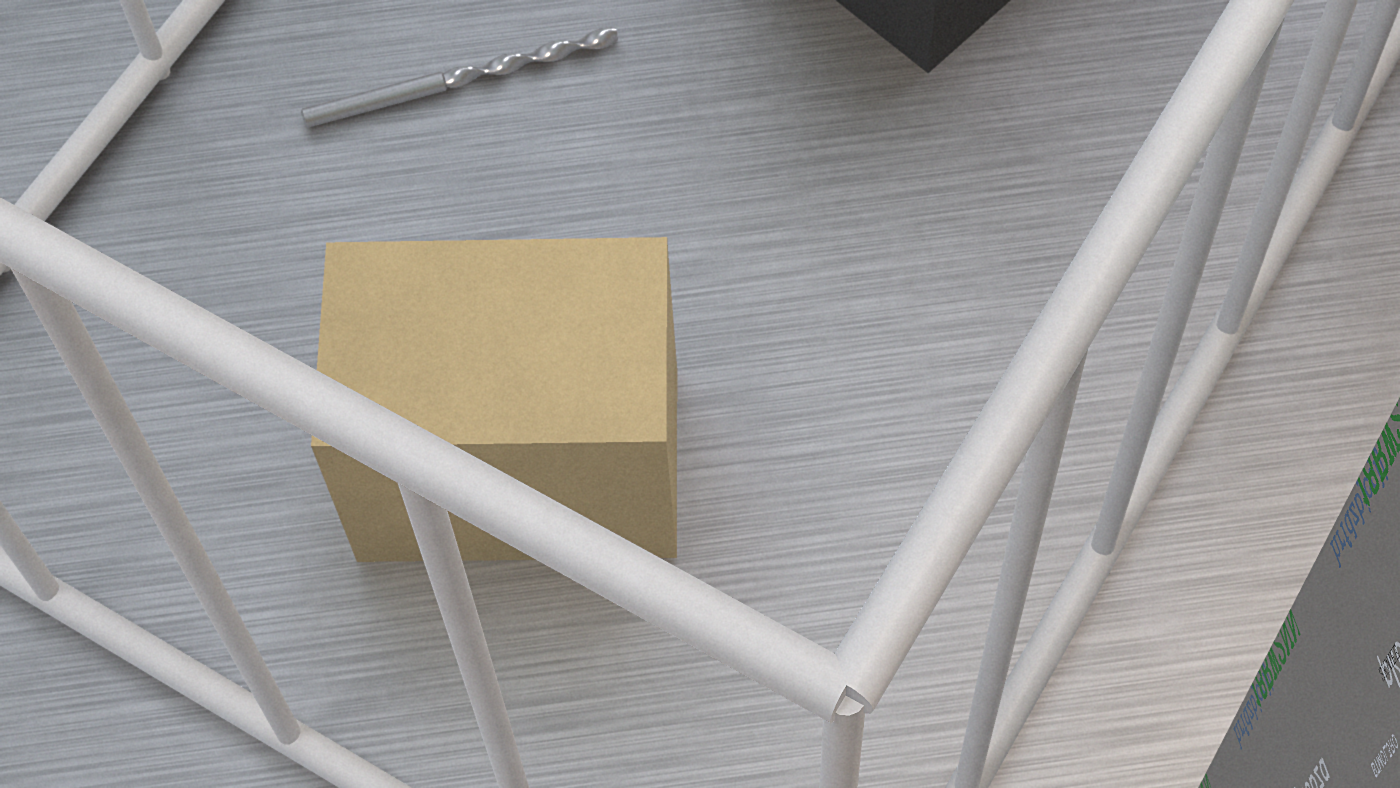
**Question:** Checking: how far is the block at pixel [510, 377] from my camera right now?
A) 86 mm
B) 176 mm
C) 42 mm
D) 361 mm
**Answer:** D) 361 mm

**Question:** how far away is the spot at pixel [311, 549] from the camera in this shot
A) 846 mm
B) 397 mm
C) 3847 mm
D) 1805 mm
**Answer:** B) 397 mm

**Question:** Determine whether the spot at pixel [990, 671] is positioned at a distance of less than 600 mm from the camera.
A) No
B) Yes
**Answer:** B) Yes

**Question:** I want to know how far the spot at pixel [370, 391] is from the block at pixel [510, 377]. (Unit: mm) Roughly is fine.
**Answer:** 21 mm.

